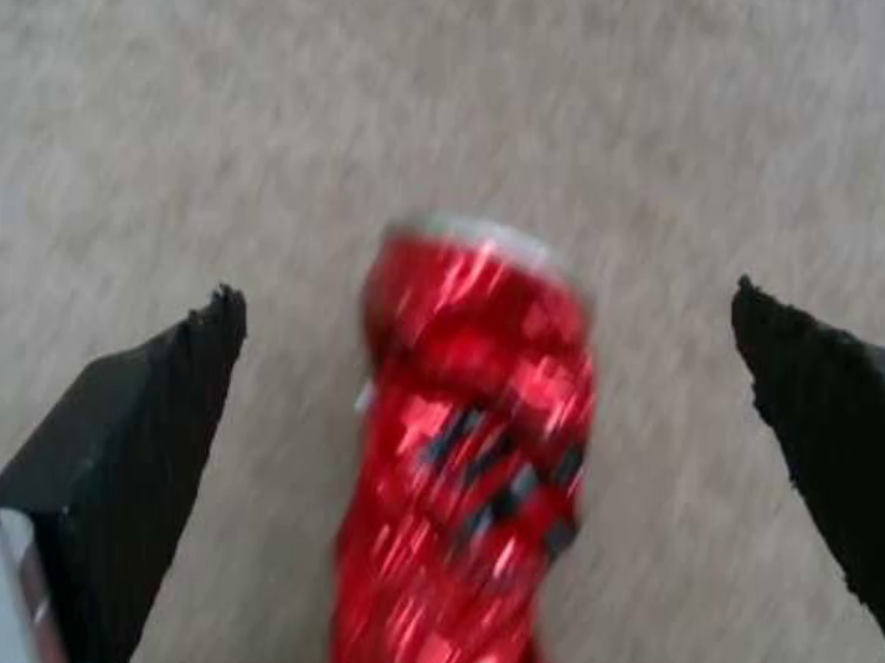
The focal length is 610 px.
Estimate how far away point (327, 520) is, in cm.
14.8
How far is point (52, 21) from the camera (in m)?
0.200
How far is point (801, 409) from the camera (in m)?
0.104
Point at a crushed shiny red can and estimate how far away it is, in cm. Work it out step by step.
Pixel: (468, 462)
Opposite edges: (360, 458), (581, 481)
Size in the image = √((581 - 360)² + (481 - 458)²) = 222 px
Physical size ≈ 4.6 cm
Distance from the camera = focal length × physical size / size in the image = 610 × 4.6 / 222 = 12.6 cm
